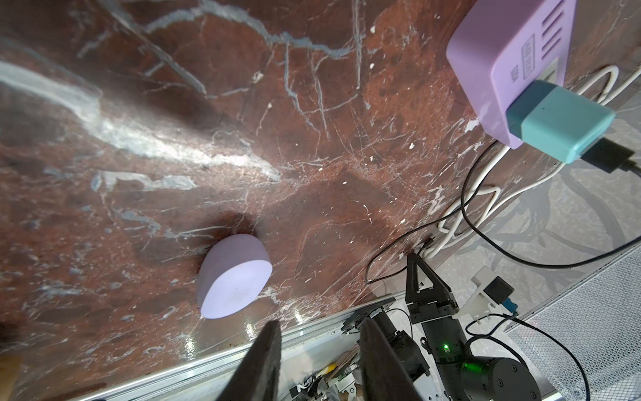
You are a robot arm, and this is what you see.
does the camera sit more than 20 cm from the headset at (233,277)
No.
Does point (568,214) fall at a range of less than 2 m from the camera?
Yes.
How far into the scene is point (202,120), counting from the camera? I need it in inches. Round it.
4 in.
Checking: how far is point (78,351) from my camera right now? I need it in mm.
149 mm.
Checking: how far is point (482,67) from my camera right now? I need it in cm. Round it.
13 cm.
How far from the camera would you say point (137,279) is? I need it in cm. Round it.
13 cm.
